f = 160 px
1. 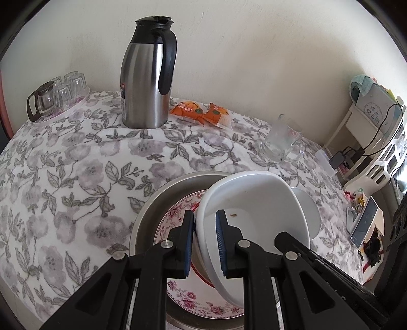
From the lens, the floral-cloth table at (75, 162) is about 24.5 cm away.
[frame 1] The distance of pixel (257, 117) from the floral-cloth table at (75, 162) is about 60.8 cm.
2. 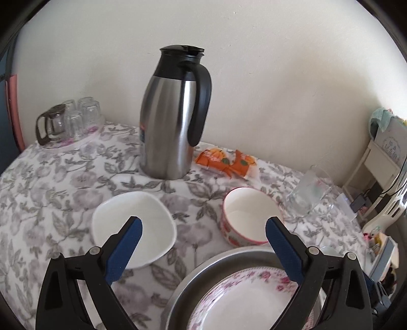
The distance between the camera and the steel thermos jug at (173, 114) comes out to 25.2 cm.
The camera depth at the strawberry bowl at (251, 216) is 30.4 cm.
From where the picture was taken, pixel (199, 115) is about 21.2 cm away.
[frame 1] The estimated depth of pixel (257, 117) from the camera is 56.3 cm.
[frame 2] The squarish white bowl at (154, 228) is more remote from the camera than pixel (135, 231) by 13.0 cm.
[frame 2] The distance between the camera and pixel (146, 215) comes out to 23.3 cm.
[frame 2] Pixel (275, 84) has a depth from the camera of 37.6 cm.
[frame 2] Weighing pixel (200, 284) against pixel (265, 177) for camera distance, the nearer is pixel (200, 284).
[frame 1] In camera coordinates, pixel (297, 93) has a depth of 45.5 cm.
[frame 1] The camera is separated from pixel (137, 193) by 25.2 cm.
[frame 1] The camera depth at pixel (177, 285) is 14.9 cm.
